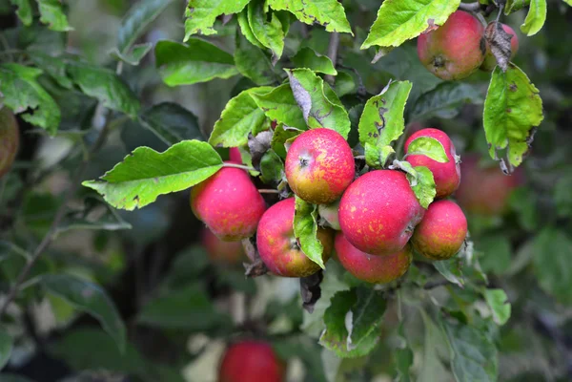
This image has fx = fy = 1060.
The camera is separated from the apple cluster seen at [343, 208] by 697 mm.
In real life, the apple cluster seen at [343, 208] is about 184 mm long.
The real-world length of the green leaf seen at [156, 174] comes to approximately 98 mm.
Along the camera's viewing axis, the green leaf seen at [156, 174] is 765 mm out.
